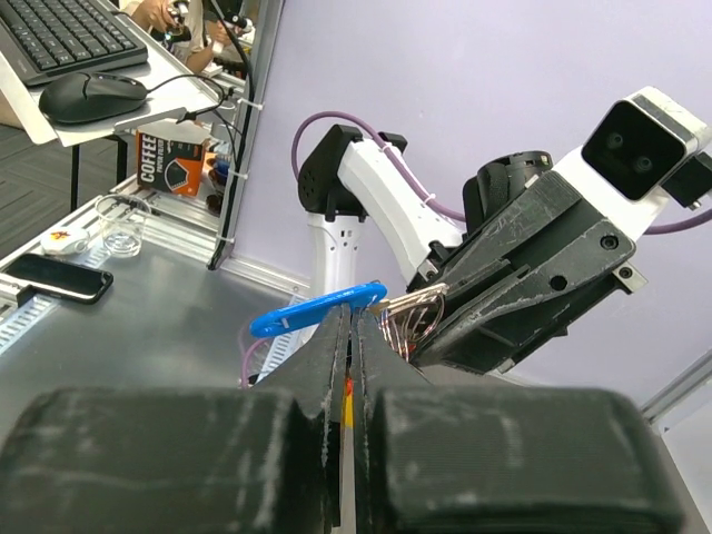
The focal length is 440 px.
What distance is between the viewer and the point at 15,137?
2329 mm

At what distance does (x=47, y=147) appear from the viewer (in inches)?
92.16

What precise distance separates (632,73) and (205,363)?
2.523 feet

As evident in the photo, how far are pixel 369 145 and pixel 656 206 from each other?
12.22 inches

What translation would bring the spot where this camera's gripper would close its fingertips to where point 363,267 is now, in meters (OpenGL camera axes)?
(0.014, 0.016, -0.735)

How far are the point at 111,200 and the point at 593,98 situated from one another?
0.907 metres

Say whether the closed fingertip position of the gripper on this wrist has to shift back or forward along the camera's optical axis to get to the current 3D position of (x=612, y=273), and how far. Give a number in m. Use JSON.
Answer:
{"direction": "forward", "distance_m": 0.068}

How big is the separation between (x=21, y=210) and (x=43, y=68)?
1.822 meters

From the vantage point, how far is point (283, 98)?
718 mm

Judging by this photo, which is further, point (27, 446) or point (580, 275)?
point (580, 275)

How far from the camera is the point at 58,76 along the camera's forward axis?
1.631 ft

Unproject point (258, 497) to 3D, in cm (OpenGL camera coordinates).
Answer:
(-0.7, -1.7, -3.2)

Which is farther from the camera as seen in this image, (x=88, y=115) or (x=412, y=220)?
(x=88, y=115)

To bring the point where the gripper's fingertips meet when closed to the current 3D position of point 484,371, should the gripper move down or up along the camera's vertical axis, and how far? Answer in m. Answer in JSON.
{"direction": "down", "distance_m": 0.036}

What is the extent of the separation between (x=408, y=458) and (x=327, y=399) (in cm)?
4.2

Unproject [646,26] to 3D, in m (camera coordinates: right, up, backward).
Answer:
(0.390, 0.324, -0.581)

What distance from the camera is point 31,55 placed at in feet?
1.660

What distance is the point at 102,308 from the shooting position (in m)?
0.703

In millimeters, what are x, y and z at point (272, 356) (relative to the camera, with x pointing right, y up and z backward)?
(-146, -153, -742)

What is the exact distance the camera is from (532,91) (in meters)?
0.650

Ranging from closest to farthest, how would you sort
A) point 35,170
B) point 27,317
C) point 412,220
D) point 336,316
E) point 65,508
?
point 65,508 → point 336,316 → point 412,220 → point 27,317 → point 35,170

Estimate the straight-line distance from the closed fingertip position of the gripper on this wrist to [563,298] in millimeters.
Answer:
122

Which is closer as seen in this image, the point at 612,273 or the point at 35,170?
the point at 612,273

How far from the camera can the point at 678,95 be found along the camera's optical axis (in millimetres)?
620

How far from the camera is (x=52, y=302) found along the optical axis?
2.236 feet

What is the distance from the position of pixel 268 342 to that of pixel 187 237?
31.2 cm

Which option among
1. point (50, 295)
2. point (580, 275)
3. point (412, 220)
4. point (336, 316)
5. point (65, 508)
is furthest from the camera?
point (50, 295)
